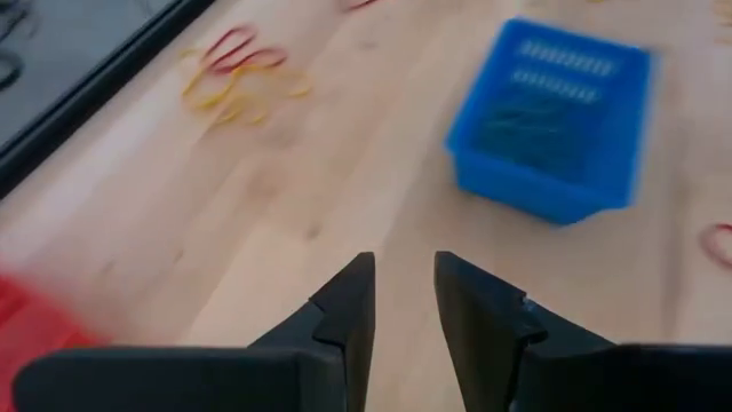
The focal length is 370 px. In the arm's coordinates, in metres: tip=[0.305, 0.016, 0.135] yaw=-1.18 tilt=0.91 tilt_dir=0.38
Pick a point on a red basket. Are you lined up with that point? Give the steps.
Red basket: at (39, 331)
Going straight down, the gripper lands at: (384, 363)
Offset right in the picture: about -0.231 m
Offset up in the picture: about 0.020 m
Picture right, in the arm's axes = (cos(yaw), sin(yaw)) = (cos(-1.18), sin(-1.18)) = (0.381, -0.925)
Picture up, in the arm's axes = (-sin(yaw), cos(yaw)) = (0.925, 0.381)
Move = offset right * picture right + offset up * picture up = -0.231 * (0.381, -0.925) + 0.020 * (0.925, 0.381) = (-0.070, 0.221) m
Goal = tip + move = (0.305, 0.016) + (-0.070, 0.221) = (0.235, 0.237) m
Distance to move = sqrt((-0.070)^2 + 0.221^2) = 0.232 m
Lined up (within 0.02 m)? 0.232 >= 0.02, so no
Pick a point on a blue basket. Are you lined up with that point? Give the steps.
Blue basket: at (547, 131)
Going straight down, the gripper lands at: (384, 363)
Offset right in the picture: about 0.140 m
Offset up in the picture: about 0.179 m
Picture right, in the arm's axes = (cos(yaw), sin(yaw)) = (cos(-1.18), sin(-1.18)) = (0.381, -0.925)
Picture up, in the arm's axes = (-sin(yaw), cos(yaw)) = (0.925, 0.381)
Move = offset right * picture right + offset up * picture up = 0.140 * (0.381, -0.925) + 0.179 * (0.925, 0.381) = (0.219, -0.061) m
Goal = tip + move = (0.305, 0.016) + (0.219, -0.061) = (0.524, -0.045) m
Distance to move = sqrt(0.219^2 + (-0.061)^2) = 0.227 m
Lined up (within 0.02 m)? 0.227 >= 0.02, so no
